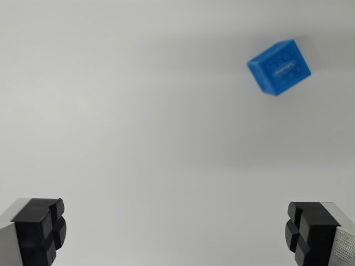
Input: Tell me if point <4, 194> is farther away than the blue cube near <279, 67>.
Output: Yep.
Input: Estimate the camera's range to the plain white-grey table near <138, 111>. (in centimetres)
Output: Around 42.9 centimetres.
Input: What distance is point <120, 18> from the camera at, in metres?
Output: Roughly 0.398 metres from the viewpoint.
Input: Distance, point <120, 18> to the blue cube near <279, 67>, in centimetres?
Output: Best guess: 22.9 centimetres.
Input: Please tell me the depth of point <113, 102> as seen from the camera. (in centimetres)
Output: It's about 42.4 centimetres away.
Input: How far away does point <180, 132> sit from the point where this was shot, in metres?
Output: 0.440 metres.
